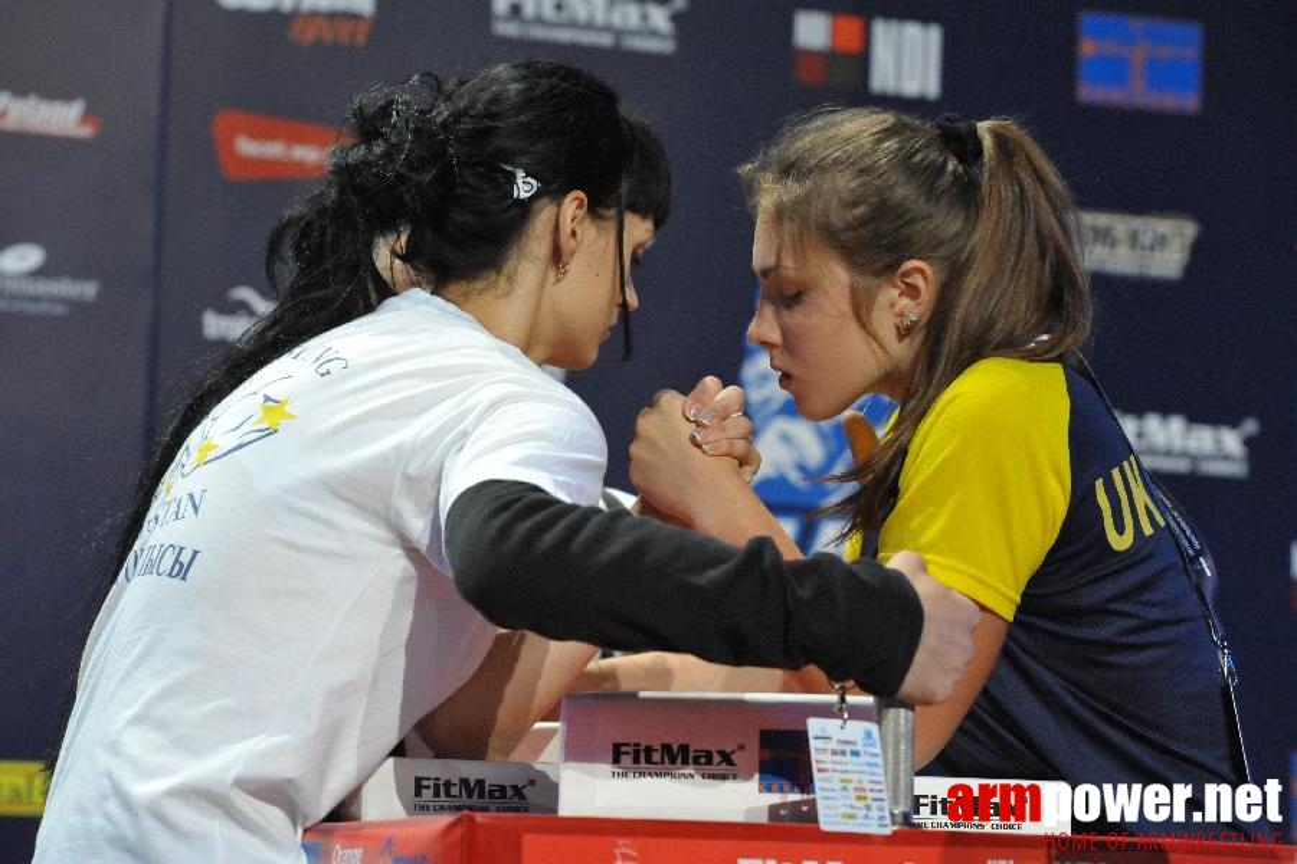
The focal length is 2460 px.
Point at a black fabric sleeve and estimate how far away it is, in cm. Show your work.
Pixel: (675, 588)
Opposite edges: (446, 540), (917, 640)
Size in the image = sqrt((917 - 446)**2 + (640 - 540)**2) = 481 px
Physical size ~ 29.1 cm
Distance = focal length * physical size / size in the image = 2460 * 29.1 / 481 = 148.8 cm
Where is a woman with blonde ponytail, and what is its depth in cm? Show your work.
Pixel: (973, 448)
Opposite edges: (812, 114), (1158, 828)
Size in the image = sqrt((1158 - 812)**2 + (828 - 114)**2) = 793 px
Physical size ~ 62.0 cm
Distance = focal length * physical size / size in the image = 2460 * 62.0 / 793 = 192.3 cm
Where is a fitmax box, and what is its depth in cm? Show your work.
Pixel: (688, 753)
Opposite edges: (559, 765), (873, 719)
Size in the image = sqrt((873 - 559)**2 + (765 - 719)**2) = 317 px
Physical size ~ 21.2 cm
Distance = focal length * physical size / size in the image = 2460 * 21.2 / 317 = 164.5 cm
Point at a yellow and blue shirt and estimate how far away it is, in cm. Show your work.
Pixel: (1064, 588)
Opposite edges: (969, 367), (1163, 830)
Size in the image = sqrt((1163 - 969)**2 + (830 - 367)**2) = 502 px
Physical size ~ 38.4 cm
Distance = focal length * physical size / size in the image = 2460 * 38.4 / 502 = 188.2 cm
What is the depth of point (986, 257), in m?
2.020
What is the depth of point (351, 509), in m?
1.650
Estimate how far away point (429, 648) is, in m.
1.699
